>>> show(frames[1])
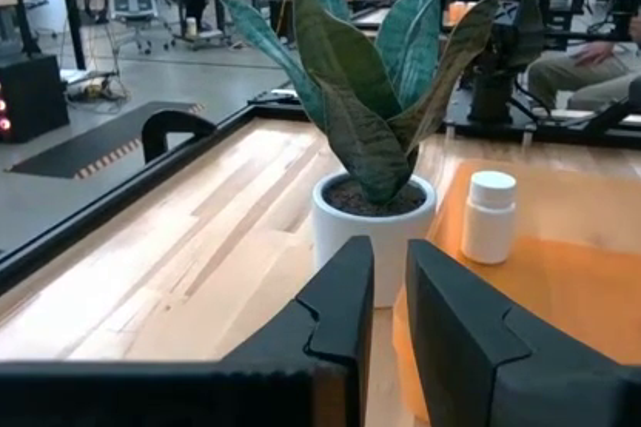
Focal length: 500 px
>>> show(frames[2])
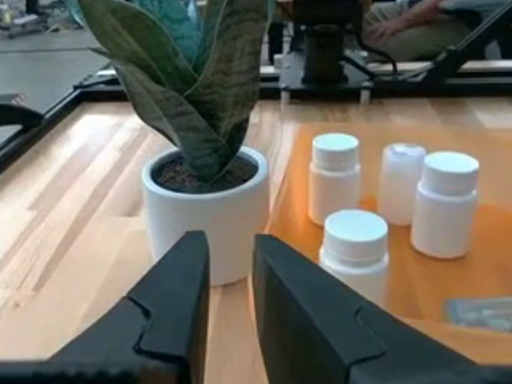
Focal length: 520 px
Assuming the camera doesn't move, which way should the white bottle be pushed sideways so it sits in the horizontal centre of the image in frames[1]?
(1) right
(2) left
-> (2) left
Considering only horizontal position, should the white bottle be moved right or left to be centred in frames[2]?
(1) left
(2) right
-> (1) left
